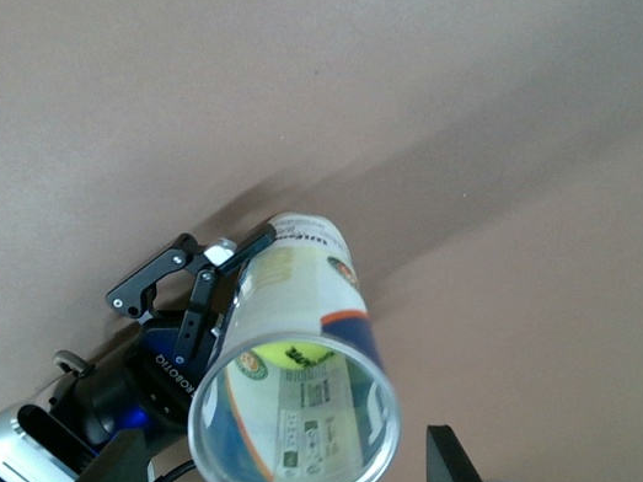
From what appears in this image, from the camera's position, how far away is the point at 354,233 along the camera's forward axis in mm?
365

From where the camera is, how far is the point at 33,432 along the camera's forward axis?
228 millimetres

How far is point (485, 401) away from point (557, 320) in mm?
97

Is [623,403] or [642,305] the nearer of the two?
[642,305]

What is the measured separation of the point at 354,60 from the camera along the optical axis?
32.4 centimetres

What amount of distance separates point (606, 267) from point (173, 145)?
0.350 metres

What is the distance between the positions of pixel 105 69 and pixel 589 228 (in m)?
0.372

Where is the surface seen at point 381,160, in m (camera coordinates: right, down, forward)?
(0.043, -0.058, 0.347)

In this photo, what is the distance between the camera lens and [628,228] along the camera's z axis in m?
0.374

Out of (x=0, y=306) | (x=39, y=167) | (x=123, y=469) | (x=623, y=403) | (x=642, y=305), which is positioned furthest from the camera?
(x=623, y=403)

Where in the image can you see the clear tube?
[291,381]

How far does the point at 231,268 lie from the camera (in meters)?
0.279

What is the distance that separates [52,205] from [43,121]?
0.060 meters

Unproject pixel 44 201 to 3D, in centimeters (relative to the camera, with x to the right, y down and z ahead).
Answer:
(-20.1, -2.9, 34.4)

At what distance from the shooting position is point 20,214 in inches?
13.63

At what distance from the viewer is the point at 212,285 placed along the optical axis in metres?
0.281

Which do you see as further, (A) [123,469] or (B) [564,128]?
(B) [564,128]

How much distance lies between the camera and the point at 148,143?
1.098 feet
